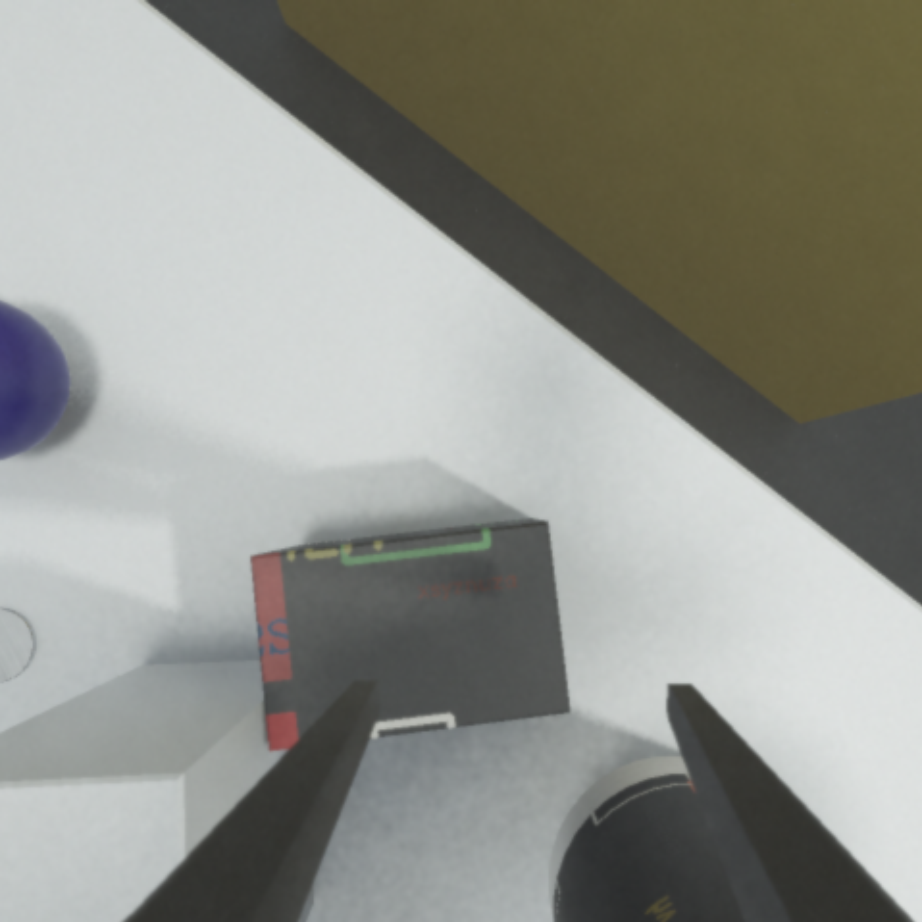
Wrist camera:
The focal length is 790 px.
Q1. Which direction, left or right, aligns the end effector with the box at x=412, y=628?
A1. Left, that's it.

Q2. my fingertips and the box at x=81, y=801, less than 4 inches apart? Write 1 for yes and 0 for no.
A2. 1

Q3. Which ways, and how much each, should the gripper shift so its fingertips land on the surface at x=256, y=151?
A3. It's 3.1 inches left, 4.6 inches up and 4.5 inches forward.

Q4. In the gripper's own frame, what is the left/right and up/down move toward the surface at x=12, y=51?
A4. Approximately 5.8 inches left and 5.7 inches up.

Q5. After going 4 inches forward, am I still short of the box at x=412, y=628? Write 1 for yes and 0 for no.
A5. 0

Q6. Does the surface at x=836, y=819 lie closer than 10 inches to the tips of the claw? Write 1 for yes and 0 for no.
A6. 1

Q7. Work out how far the surface at x=12, y=51 is from the camera's viewpoint.
A7. I'd estimate 9.0 inches.

